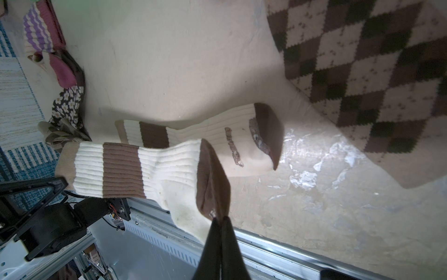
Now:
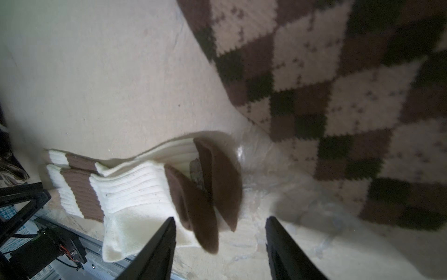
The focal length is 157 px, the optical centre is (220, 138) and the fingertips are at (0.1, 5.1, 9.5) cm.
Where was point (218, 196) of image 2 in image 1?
[269, 142]
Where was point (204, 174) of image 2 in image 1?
[260, 127]
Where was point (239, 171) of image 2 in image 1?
[284, 126]
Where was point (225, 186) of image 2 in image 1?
[274, 136]
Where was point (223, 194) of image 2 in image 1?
[272, 141]
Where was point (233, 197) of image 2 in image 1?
[278, 144]
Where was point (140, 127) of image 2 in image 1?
[211, 98]
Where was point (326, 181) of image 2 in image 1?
[344, 127]
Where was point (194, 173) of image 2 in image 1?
[252, 127]
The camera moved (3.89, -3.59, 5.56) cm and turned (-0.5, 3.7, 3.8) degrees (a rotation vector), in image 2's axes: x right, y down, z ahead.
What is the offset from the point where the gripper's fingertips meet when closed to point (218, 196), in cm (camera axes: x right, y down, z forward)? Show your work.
Same point in image 1: (269, 142)
Lens distortion: small
Without the rotation = (269, 142) rotated by (0.5, -3.7, -3.8) degrees = (258, 138)
Shift in y = 138 - 196 = -58 px
Pixels from centre = 138 - 138 = 0 px
Depth = (focal length * move down - pixels from centre * move ahead) / shift = (157 * (-3.59) - 0 * 5.56) / (-58) = (-563.63 - 0) / (-58) = -563.63 / (-58) = 9.7 cm
Right of the camera ~ -0.2 cm
Down from the camera ~ 3.3 cm
Offset = (right, down, depth) - fingertips = (-0.2, 3.3, 9.7) - (0.1, 5.1, 9.5) = (-0.3, -1.8, 0.2) cm
Between the fingers? maybe
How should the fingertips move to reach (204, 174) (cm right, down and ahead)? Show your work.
Same point in image 1: (260, 127)
Lens distortion: small
Without the rotation = (260, 127) rotated by (0.5, -3.7, -3.8) degrees = (249, 124)
Shift in y = 124 - 174 = -50 px
Pixels from centre = 124 - 138 = -14 px
Depth = (focal length * move down - pixels from centre * move ahead) / shift = (157 * (-3.59) - (-14) * 5.56) / (-50) = (-563.63 - (-77.84)) / (-50) = -485.79 / (-50) = 9.7 cm
Right of the camera ~ -1.0 cm
Down from the camera ~ 2.0 cm
Offset = (right, down, depth) - fingertips = (-1.0, 2.0, 9.7) - (0.1, 5.1, 9.5) = (-1.1, -3.1, 0.2) cm
Between the fingers? no
